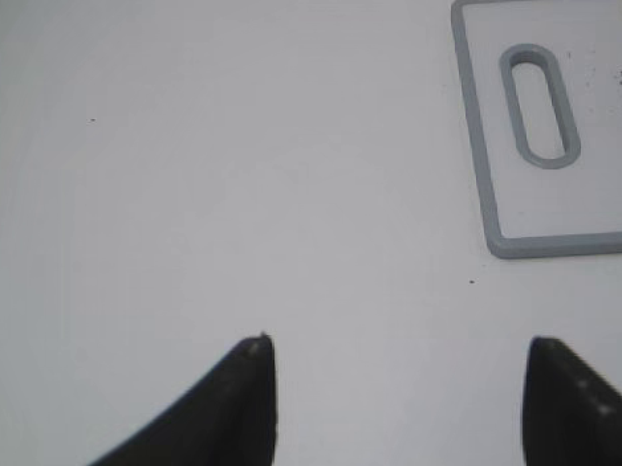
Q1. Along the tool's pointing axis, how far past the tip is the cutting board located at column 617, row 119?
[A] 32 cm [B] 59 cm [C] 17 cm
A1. A

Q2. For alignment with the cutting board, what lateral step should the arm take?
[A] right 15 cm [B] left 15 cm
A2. A

